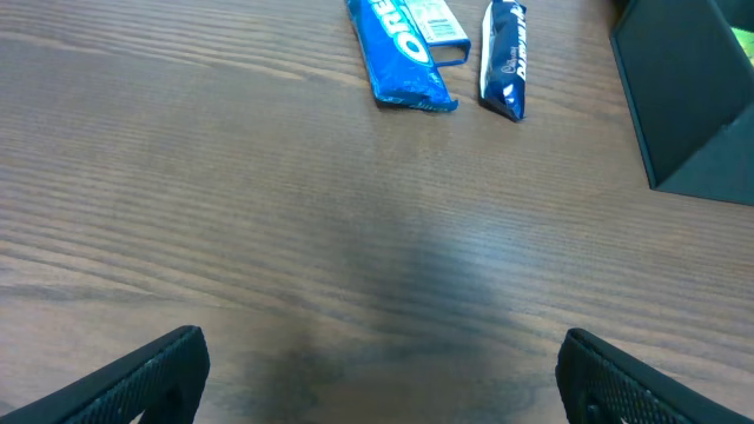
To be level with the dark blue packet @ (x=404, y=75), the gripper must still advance 196 millimetres.
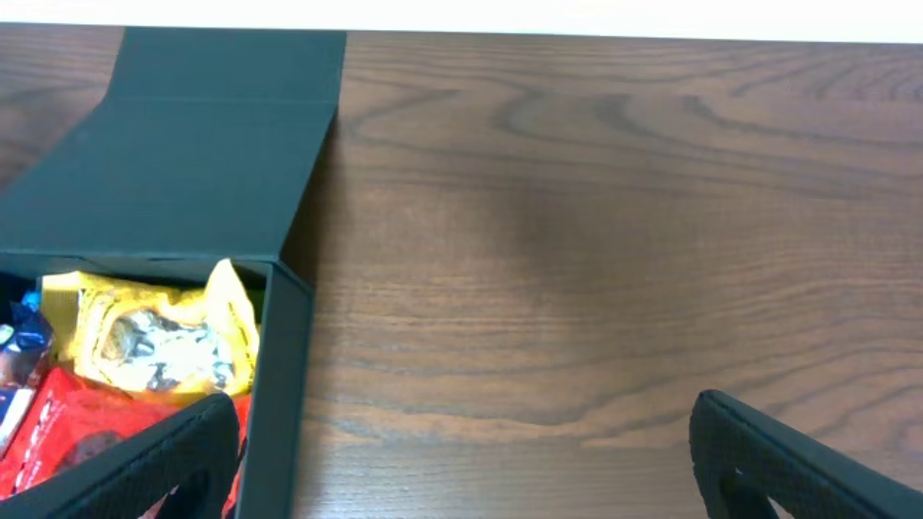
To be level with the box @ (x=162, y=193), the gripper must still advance 226 millimetres.
